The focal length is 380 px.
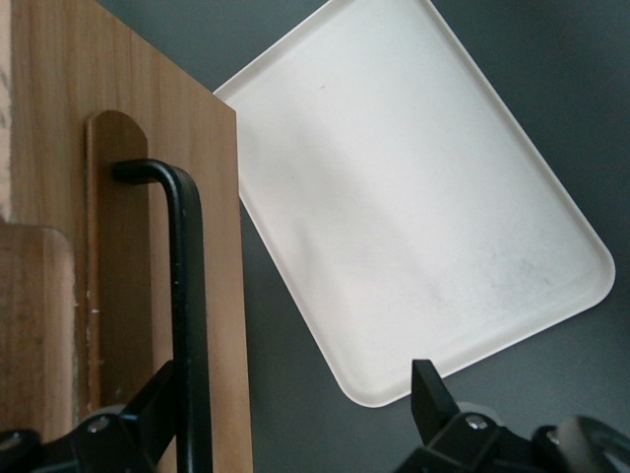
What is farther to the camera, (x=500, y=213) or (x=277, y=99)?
(x=277, y=99)

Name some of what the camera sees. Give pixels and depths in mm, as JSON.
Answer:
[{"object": "handle", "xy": [186, 325], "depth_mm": 130}, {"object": "tray", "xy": [422, 217], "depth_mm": 368}]

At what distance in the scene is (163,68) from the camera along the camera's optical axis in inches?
7.59

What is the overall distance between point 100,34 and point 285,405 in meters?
0.368

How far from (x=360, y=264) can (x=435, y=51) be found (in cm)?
22.2

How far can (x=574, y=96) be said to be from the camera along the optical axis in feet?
1.088

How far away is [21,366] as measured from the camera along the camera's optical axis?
121mm

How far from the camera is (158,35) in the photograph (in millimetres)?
469

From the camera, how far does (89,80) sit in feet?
0.488

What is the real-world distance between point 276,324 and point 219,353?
8.34 inches

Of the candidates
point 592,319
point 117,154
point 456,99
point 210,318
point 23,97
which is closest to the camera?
point 23,97

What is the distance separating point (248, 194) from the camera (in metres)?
0.423

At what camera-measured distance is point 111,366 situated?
0.137 meters

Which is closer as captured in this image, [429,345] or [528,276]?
[528,276]

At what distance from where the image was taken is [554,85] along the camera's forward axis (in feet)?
1.103

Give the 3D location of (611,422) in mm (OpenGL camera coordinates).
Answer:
(247, -157, -318)

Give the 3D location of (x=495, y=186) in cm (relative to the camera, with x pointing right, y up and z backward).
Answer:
(16.2, 4.6, -34.9)

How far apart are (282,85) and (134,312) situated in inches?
13.10
